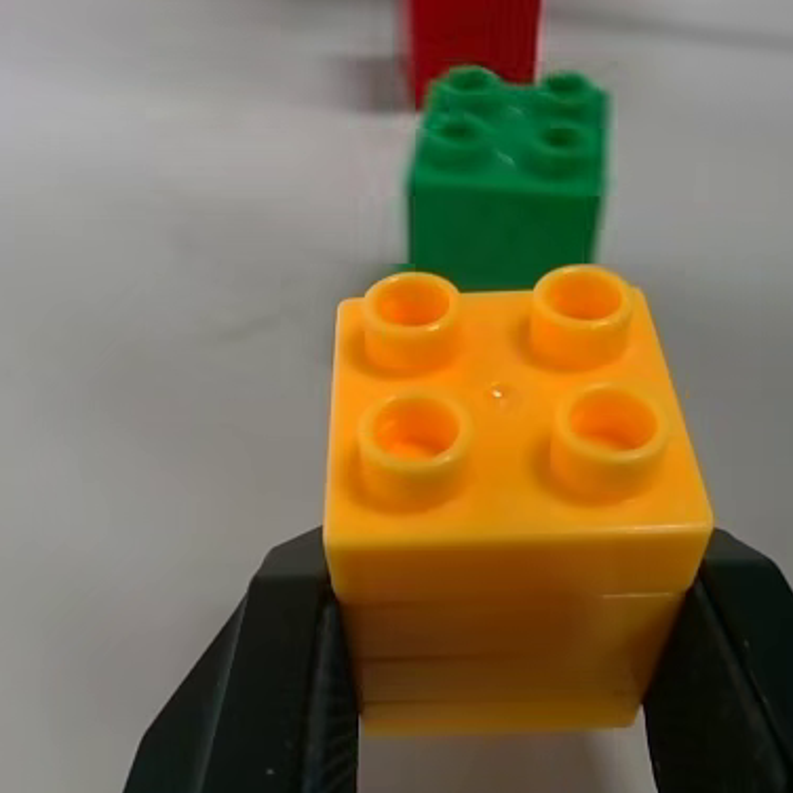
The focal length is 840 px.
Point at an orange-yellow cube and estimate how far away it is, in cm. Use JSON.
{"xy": [511, 503], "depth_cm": 7.3}
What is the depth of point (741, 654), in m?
0.068
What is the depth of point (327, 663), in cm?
7.1
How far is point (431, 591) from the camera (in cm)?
7.6
